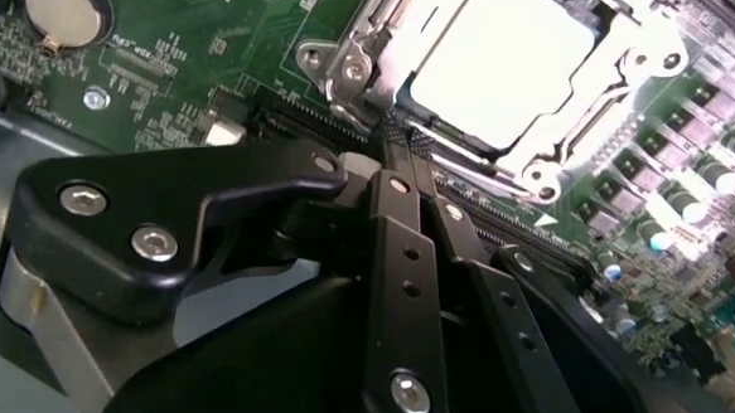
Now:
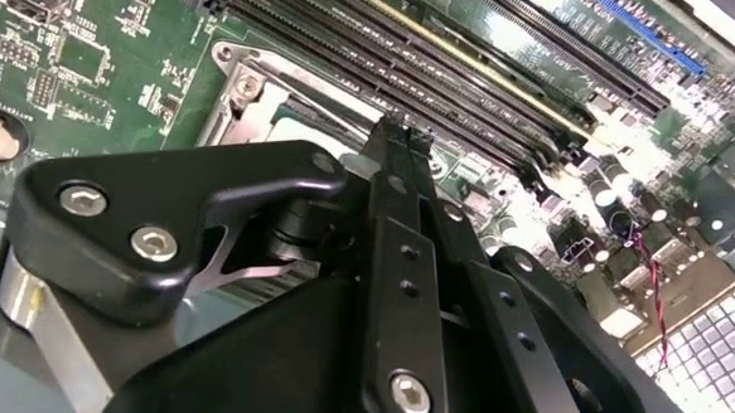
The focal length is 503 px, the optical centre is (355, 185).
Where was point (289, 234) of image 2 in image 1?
moved
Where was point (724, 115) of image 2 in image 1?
out of view
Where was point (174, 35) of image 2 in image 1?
out of view
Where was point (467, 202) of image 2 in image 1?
[710, 107]
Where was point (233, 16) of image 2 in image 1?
out of view
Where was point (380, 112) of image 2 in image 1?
out of view
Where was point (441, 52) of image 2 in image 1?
out of view
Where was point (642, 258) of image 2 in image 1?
out of view
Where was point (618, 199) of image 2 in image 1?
out of view
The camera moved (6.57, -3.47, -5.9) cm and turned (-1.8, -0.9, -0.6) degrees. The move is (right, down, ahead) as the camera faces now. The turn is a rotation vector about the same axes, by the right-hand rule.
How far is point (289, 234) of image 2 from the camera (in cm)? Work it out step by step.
In image 1: it moved, so can't triangulate
Depth ≈ 10.6 cm
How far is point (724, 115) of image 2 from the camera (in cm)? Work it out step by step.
In image 1: out of view, so can't triangulate
Depth ≈ 19.2 cm
